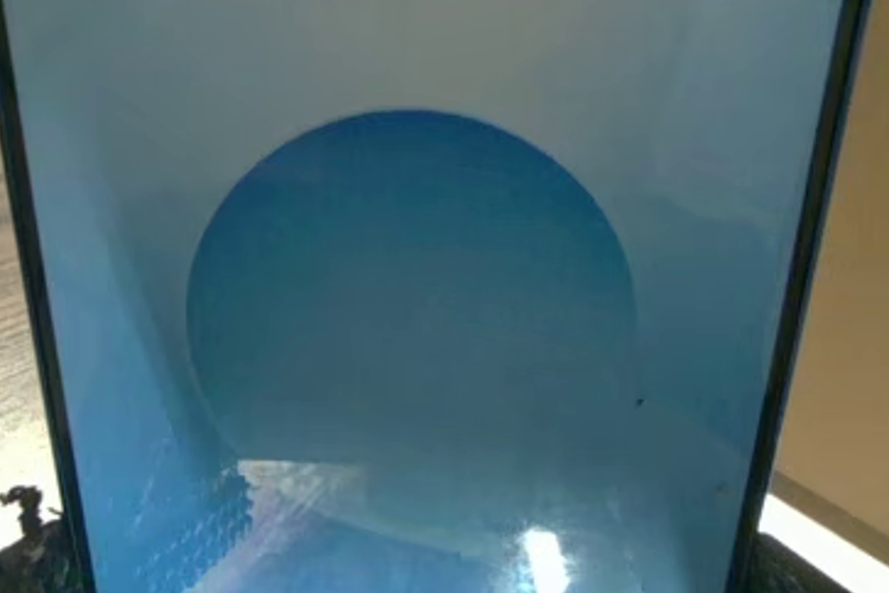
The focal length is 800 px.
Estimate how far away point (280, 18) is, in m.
0.073
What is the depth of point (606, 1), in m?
0.071
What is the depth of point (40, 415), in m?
0.194
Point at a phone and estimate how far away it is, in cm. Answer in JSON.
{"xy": [417, 91], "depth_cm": 7.5}
